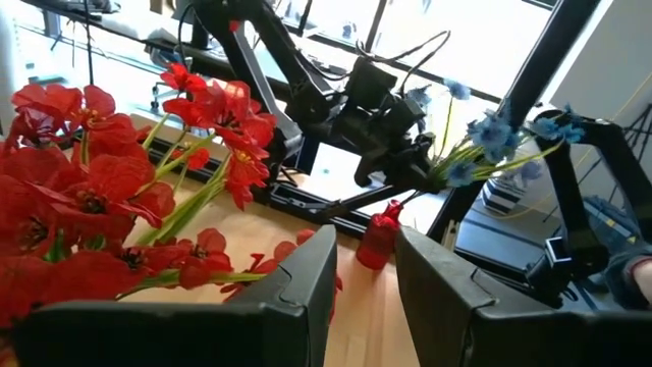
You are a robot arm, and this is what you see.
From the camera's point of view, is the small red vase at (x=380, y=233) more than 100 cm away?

no

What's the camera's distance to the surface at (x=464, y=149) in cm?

51.6 cm

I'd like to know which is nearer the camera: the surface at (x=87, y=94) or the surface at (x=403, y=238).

the surface at (x=403, y=238)

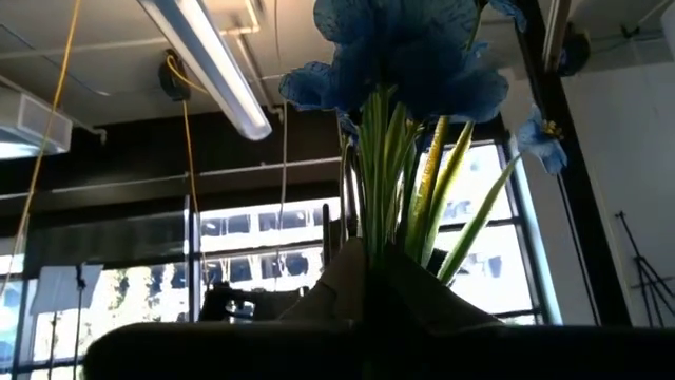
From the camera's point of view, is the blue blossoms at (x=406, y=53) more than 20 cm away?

no

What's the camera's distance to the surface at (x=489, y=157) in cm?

336.9 cm

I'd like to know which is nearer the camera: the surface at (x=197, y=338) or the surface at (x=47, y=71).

the surface at (x=197, y=338)

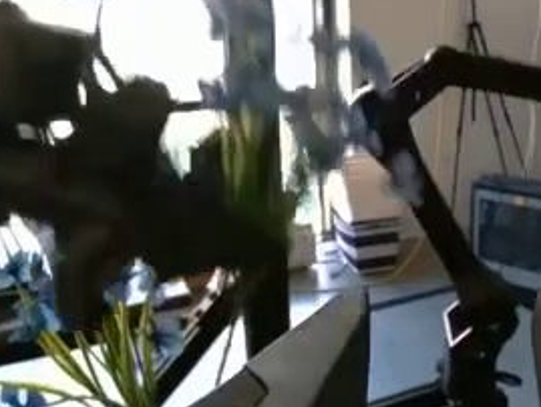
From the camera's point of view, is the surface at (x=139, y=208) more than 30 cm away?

yes

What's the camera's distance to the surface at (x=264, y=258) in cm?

40.6 cm

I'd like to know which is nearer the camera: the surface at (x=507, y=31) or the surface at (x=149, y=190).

the surface at (x=149, y=190)

